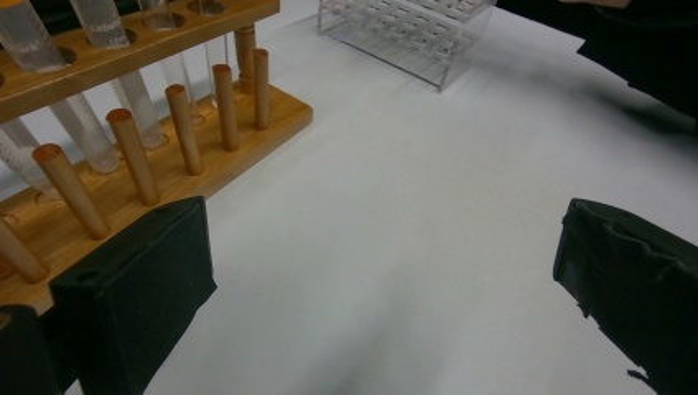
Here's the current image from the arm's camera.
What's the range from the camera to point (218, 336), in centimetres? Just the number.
17.1
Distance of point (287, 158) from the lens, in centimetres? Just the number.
25.8
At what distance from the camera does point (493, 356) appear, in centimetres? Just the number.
18.3
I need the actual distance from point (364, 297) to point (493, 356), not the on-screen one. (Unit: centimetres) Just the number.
7.2
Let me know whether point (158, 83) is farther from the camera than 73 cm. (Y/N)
N
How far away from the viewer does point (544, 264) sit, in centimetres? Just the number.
22.6
